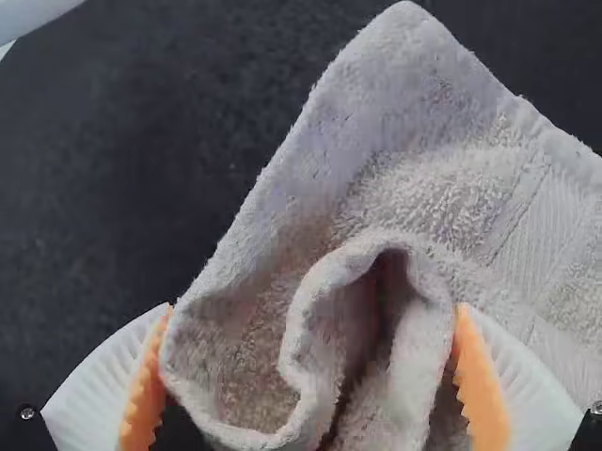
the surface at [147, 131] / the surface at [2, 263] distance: 0.116 m.
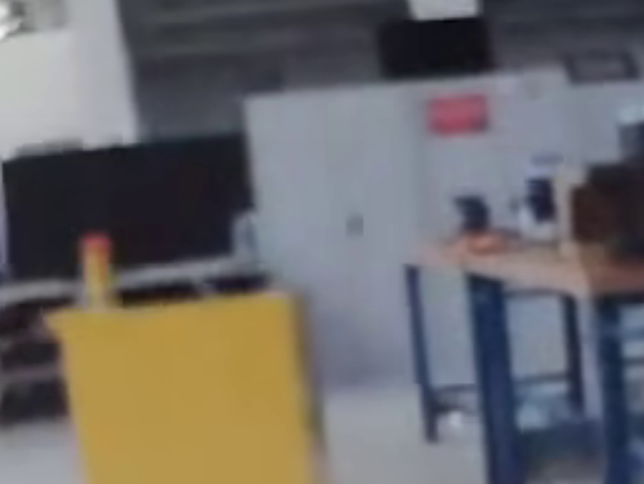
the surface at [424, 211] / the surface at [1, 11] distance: 2.311 m.
